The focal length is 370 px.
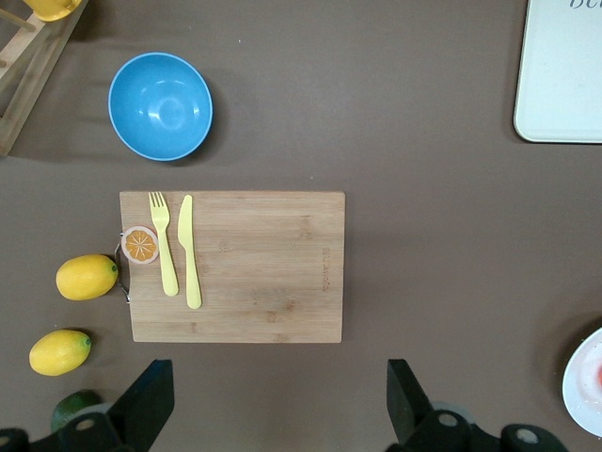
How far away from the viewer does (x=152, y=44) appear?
504mm

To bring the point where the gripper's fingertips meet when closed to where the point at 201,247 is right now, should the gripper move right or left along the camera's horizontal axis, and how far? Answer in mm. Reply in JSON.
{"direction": "left", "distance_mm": 142}

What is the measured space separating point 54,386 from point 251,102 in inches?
22.08

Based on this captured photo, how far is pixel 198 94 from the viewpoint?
493mm

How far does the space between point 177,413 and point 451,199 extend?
56.2 cm

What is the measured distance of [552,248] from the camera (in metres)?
0.557

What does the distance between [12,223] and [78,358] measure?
22.7cm

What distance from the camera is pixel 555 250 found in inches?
21.97

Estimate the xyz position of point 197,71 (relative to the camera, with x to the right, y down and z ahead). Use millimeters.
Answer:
(-151, -224, 510)

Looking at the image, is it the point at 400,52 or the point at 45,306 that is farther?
the point at 45,306

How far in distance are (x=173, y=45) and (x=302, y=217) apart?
30.0cm

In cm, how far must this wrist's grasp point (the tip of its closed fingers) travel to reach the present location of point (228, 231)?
39.4

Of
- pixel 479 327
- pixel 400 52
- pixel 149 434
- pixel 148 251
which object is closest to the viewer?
pixel 149 434

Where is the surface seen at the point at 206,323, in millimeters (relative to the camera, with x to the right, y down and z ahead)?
(-152, 145, 567)

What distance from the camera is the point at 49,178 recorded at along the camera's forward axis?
536 millimetres

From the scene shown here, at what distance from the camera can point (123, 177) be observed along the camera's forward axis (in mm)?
536

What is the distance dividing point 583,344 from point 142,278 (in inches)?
27.03

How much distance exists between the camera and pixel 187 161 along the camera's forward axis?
53.3cm

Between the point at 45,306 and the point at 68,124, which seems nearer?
the point at 68,124

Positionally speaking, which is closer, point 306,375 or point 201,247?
point 201,247

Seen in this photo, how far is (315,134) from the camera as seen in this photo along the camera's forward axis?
0.526 metres

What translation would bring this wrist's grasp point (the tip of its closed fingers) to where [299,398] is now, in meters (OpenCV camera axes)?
(0.003, 0.217, 0.436)

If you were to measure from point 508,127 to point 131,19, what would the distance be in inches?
21.80

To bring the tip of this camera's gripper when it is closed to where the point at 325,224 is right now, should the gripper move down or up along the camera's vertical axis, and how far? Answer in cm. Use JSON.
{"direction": "up", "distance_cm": 7.0}

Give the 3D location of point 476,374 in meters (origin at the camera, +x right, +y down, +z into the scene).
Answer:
(0.283, 0.237, 0.594)

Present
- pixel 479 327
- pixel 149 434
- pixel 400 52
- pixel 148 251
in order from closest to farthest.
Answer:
pixel 149 434, pixel 400 52, pixel 148 251, pixel 479 327

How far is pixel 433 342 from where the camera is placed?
58.4 centimetres
